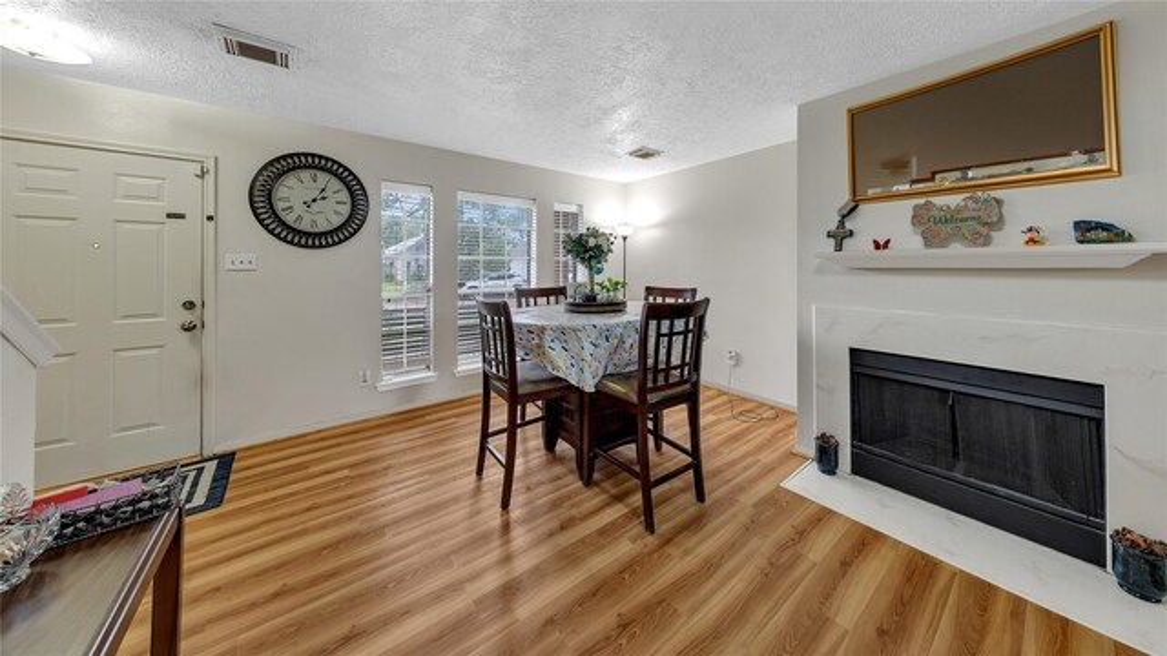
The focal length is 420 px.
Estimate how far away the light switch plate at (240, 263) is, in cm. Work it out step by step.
Edge pixels: (223, 262), (258, 262)
Real size ~ 23.7 cm
Apparent size = 258 - 223 = 35 px
Depth = focal length * real size / apparent size = 420 * 23.7 / 35 = 284.4 cm
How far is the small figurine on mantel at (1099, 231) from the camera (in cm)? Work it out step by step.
Edge pixels: (1073, 234), (1132, 234)
Real size ~ 24.0 cm
Apparent size = 1132 - 1073 = 59 px
Depth = focal length * real size / apparent size = 420 * 24.0 / 59 = 170.8 cm
